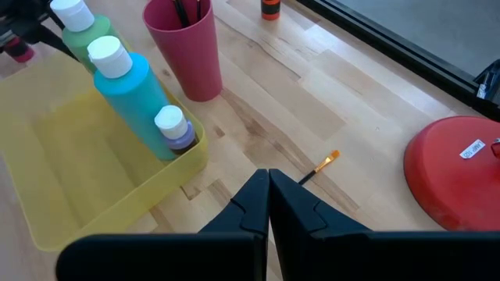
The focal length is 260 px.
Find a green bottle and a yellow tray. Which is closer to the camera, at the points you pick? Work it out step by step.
Green bottle: at (89, 26), depth ≈ 24.6 cm
Yellow tray: at (91, 178), depth ≈ 32.4 cm
Compare the depths: 24.6 < 32.4
Closer to the camera: green bottle
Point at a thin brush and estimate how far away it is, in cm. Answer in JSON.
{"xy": [333, 155], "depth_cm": 31.4}
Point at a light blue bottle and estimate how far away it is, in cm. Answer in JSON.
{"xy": [126, 81], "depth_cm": 21.0}
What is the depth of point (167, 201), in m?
0.30
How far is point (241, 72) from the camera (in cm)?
39.4
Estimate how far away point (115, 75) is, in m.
0.21
